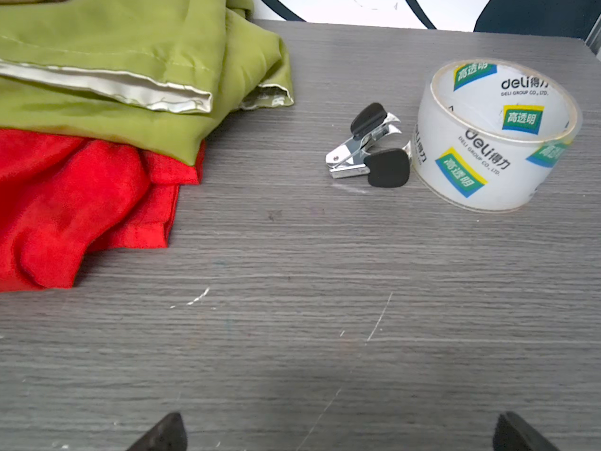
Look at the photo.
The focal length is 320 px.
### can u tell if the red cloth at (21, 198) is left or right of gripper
left

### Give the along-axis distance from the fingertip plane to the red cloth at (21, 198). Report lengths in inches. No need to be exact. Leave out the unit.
4

